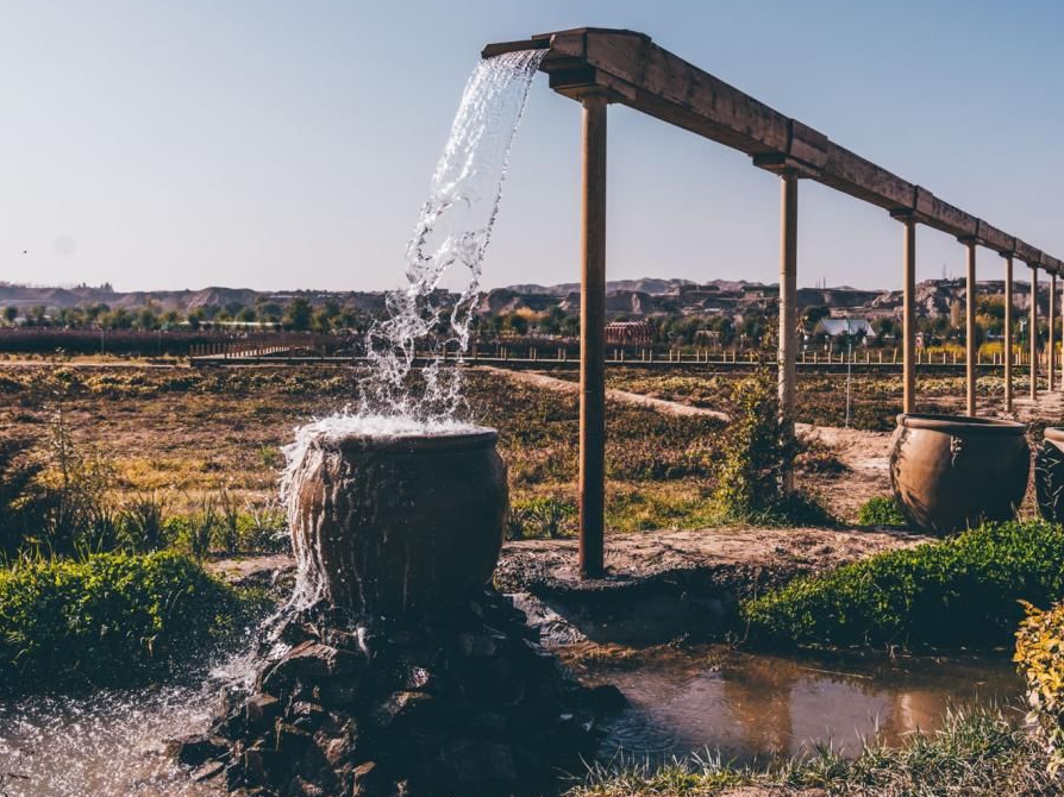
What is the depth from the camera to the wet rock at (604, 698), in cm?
491.4
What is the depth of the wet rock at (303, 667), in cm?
445.7
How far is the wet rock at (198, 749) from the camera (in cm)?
435.9
